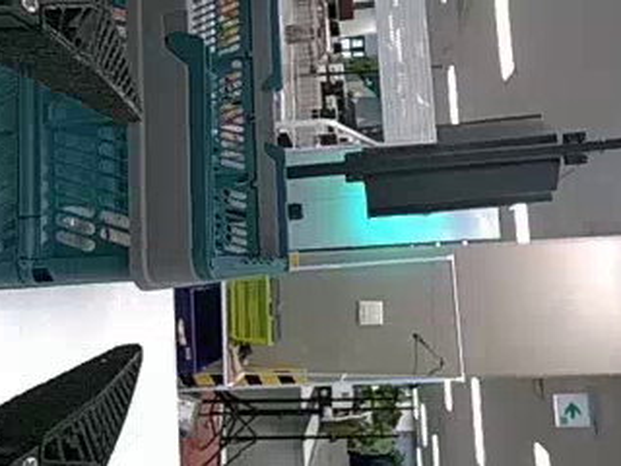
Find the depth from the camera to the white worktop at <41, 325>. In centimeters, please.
Approx. 45.1 cm
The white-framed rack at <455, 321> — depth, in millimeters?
Approx. 2164 mm
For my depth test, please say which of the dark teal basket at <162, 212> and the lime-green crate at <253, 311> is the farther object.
The lime-green crate
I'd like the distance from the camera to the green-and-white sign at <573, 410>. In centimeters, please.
Approx. 293.7 cm
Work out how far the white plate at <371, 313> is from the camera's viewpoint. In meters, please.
Approx. 2.260 m
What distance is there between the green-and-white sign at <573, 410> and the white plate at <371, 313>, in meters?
Approx. 1.854 m
